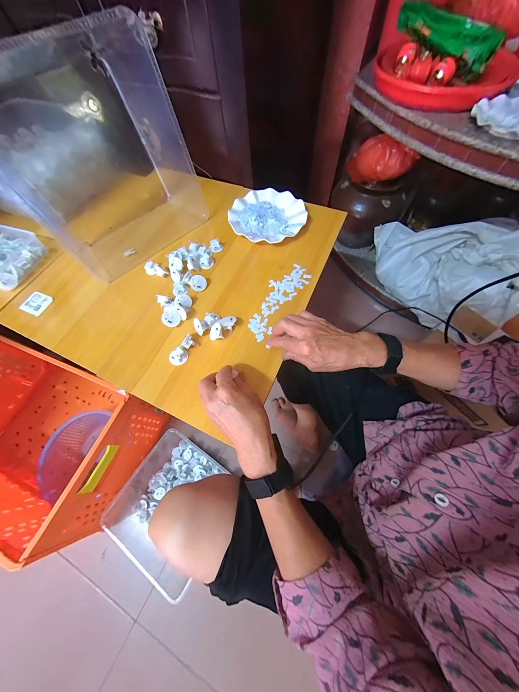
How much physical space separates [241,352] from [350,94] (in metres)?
0.982

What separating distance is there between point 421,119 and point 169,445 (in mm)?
1208

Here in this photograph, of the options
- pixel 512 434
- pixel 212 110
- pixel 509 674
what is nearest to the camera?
pixel 509 674

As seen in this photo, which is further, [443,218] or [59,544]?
[443,218]

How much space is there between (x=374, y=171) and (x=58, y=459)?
4.901ft

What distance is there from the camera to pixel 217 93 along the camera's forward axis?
18.79 inches

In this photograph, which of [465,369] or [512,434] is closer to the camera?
[512,434]

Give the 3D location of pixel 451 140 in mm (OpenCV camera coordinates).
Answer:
(470, -504, 538)

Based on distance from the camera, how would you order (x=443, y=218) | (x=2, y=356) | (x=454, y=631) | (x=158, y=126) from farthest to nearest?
(x=443, y=218) → (x=2, y=356) → (x=158, y=126) → (x=454, y=631)

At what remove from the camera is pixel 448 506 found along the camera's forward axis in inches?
9.77

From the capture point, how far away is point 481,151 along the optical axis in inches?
20.20

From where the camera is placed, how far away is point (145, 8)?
0.422 m

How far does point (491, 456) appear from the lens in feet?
0.842

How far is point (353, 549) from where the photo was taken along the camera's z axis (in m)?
0.322

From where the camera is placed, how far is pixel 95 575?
68.5 centimetres

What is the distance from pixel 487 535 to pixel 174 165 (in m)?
1.022

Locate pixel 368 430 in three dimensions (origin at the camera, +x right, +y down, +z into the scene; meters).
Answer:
(0.196, 0.152, 0.396)

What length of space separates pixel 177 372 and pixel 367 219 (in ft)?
3.229

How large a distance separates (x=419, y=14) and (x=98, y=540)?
1.792 m

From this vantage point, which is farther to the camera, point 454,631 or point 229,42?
point 229,42

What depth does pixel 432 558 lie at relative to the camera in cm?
24.7

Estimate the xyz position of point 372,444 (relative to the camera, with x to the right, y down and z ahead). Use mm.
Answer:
(201, 174, 390)

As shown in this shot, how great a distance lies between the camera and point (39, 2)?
0.487 metres
